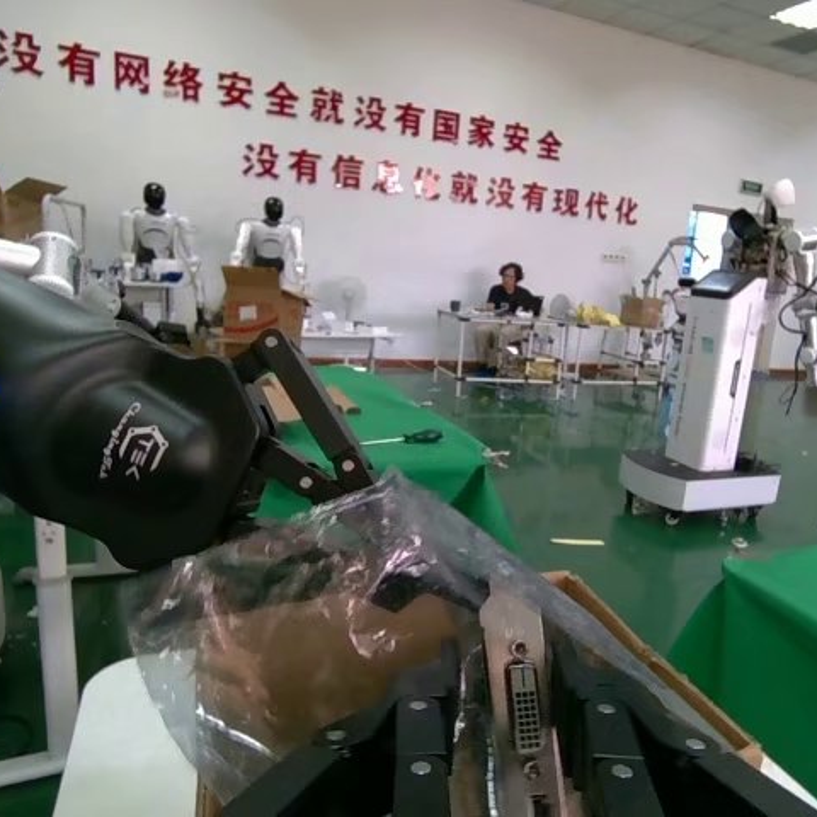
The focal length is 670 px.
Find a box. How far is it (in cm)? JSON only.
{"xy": [12, 213], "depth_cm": 265.8}
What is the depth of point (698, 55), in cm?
649.0
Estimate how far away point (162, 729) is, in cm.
58.9
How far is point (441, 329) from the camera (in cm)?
620.9
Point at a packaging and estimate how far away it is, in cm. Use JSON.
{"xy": [254, 302], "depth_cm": 338.1}
